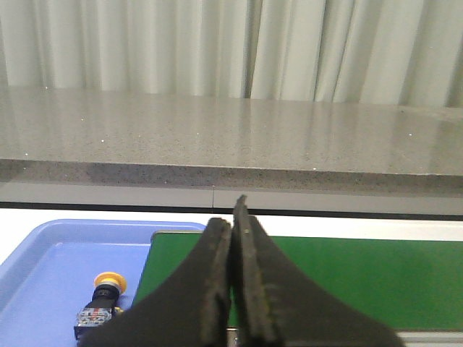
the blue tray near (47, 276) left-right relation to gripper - left
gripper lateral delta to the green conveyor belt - 19.7 cm right
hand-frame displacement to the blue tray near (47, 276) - 23.1 cm left; 22.9 cm down; 28.3 cm forward
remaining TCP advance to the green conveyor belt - 22.6 cm
